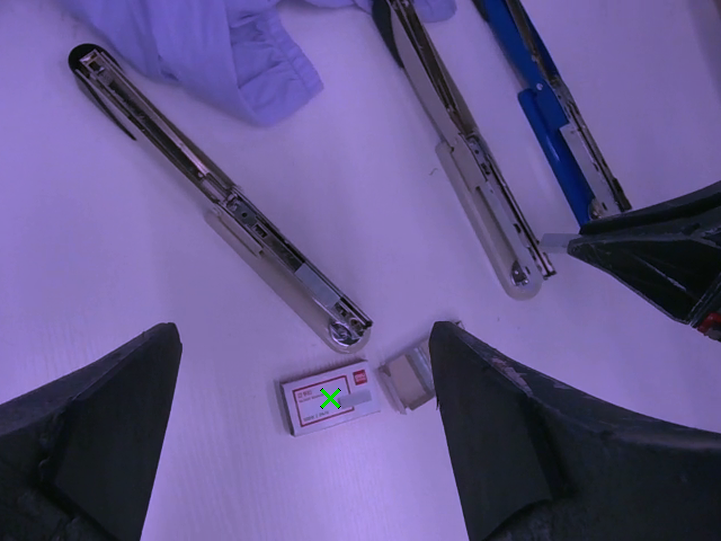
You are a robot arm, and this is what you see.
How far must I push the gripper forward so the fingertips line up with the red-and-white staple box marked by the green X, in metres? The red-and-white staple box marked by the green X is 0.072 m ahead.
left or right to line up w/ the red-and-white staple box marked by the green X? For the red-and-white staple box marked by the green X, it's right.
